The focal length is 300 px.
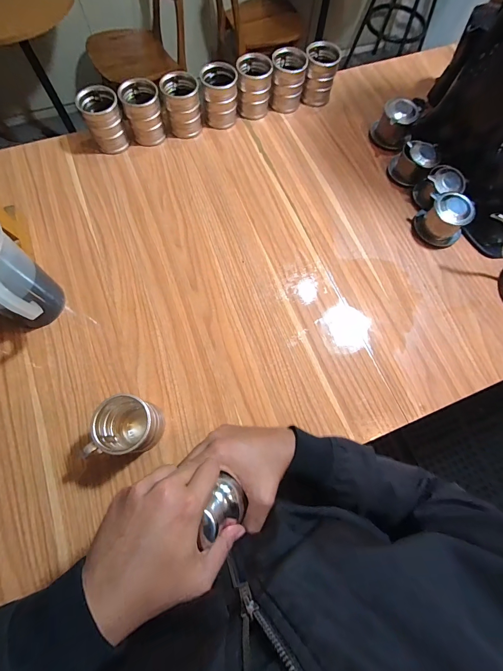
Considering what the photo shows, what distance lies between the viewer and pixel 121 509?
0.25m

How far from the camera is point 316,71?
0.66 m

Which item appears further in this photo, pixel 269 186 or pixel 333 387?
pixel 269 186

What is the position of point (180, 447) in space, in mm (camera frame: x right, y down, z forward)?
(-109, 171, 462)

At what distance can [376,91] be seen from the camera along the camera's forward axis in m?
0.74

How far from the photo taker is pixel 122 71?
5.700 feet

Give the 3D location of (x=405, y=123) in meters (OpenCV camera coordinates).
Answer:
(0.332, -0.457, 0.650)

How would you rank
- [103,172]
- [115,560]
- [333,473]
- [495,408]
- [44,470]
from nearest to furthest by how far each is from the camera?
[115,560] < [333,473] < [44,470] < [103,172] < [495,408]

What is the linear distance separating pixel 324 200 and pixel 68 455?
25.76 inches

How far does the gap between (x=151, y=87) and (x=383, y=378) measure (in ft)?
2.32

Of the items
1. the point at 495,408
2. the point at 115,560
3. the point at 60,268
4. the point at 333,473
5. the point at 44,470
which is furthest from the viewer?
the point at 495,408

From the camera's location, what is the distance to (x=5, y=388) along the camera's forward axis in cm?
48.1

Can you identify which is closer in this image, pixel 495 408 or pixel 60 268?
pixel 60 268

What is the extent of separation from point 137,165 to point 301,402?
586 millimetres

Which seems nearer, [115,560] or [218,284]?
[115,560]

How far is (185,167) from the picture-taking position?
2.101 feet

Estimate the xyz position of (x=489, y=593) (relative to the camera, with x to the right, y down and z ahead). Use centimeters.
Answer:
(15.3, 16.6, 19.3)

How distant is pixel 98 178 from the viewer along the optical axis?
62.4 centimetres

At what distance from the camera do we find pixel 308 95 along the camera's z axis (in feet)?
2.34

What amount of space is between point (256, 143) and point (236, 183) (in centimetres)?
12.4

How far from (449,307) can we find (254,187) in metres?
0.45

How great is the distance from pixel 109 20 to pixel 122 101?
1.86 m

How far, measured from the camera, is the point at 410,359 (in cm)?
52.6
